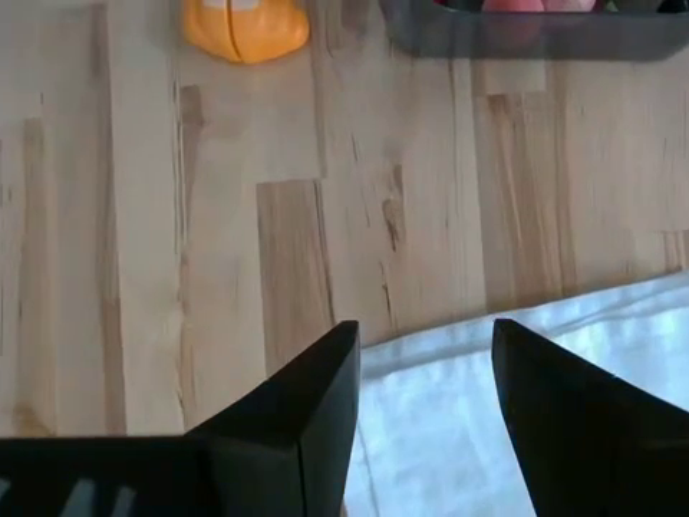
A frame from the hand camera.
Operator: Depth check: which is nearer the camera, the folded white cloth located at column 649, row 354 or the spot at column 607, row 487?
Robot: the spot at column 607, row 487
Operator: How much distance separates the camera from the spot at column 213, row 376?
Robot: approx. 0.283 m
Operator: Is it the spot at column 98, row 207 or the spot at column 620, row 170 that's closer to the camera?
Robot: the spot at column 620, row 170
